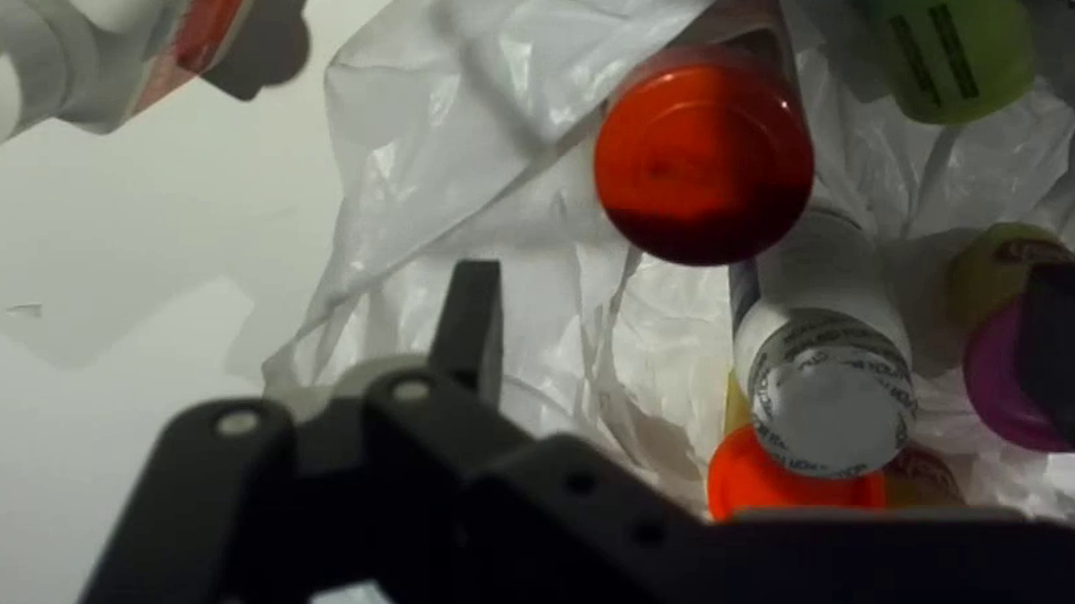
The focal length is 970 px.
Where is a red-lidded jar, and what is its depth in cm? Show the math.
Position in the image: (704, 157)
Edges: (675, 41), (725, 264)
Size in pixels = sqrt((725 - 675)^2 + (264 - 41)^2) = 229 px
Actual size ≈ 4.7 cm
Distance = focal length * actual size / size in pixels = 970 * 4.7 / 229 = 19.9 cm
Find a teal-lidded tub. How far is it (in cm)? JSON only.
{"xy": [936, 9], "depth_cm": 23.9}
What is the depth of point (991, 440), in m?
0.323
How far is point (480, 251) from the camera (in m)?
0.280
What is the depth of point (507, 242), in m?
0.281
